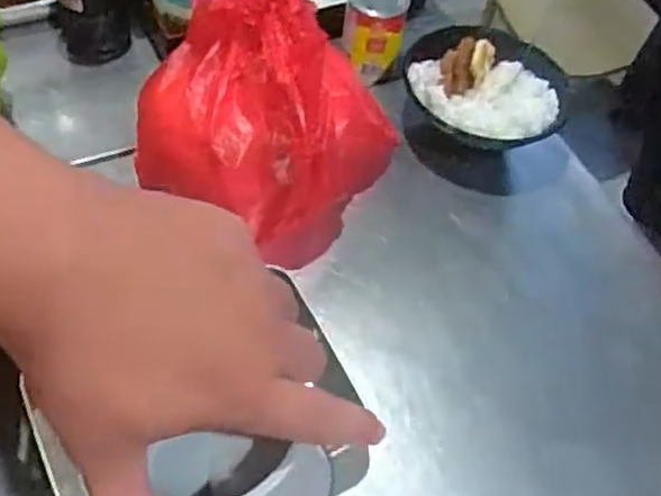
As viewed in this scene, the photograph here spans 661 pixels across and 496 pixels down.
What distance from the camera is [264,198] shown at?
2.339 feet

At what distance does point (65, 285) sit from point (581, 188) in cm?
70.3

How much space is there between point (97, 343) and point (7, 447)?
120.1 cm

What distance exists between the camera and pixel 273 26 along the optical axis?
685 millimetres

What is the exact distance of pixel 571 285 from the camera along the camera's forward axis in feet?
2.667

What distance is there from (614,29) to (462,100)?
78.4cm

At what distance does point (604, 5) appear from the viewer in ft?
4.820

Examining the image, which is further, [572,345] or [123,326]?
[572,345]

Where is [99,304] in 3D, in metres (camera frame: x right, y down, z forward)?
(-0.090, 0.022, 0.301)

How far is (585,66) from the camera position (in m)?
1.510

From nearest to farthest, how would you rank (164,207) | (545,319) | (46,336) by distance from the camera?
(46,336) < (164,207) < (545,319)

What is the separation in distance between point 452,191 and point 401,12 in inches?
8.78

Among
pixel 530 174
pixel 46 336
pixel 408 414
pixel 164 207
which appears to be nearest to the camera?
pixel 46 336

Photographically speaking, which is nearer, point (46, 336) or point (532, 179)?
point (46, 336)

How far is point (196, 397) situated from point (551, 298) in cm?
56.3

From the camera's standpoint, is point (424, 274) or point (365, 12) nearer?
point (424, 274)

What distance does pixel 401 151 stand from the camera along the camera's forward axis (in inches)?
35.22

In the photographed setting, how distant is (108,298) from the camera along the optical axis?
11.88 inches

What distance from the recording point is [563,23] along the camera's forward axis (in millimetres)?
1501

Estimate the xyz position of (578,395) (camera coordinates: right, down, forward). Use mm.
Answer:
(239, 142, 737)

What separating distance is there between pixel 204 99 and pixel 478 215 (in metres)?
0.339

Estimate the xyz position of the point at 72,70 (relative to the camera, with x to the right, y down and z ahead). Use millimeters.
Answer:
(-312, -215, 936)

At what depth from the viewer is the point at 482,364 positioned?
0.749 meters
